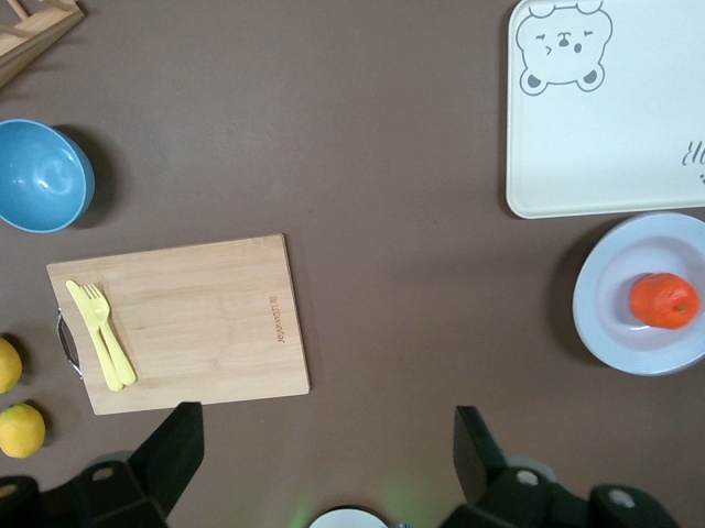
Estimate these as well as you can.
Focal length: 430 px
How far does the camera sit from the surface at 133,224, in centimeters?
Approx. 57.6cm.

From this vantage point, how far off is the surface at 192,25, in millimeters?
Approx. 513mm.

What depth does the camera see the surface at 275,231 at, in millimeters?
Approx. 576mm.

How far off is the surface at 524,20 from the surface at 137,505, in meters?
Approx. 0.598m.

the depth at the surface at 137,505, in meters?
Approx. 0.088m.

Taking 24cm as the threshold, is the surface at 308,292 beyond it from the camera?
Yes.

